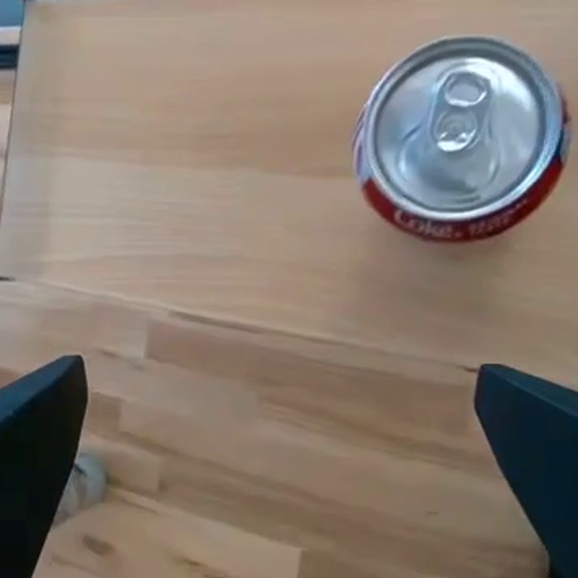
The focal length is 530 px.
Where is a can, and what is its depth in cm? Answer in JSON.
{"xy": [463, 135], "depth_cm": 15.3}
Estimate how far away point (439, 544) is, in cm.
40.6
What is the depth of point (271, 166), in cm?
30.1
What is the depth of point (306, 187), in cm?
29.4
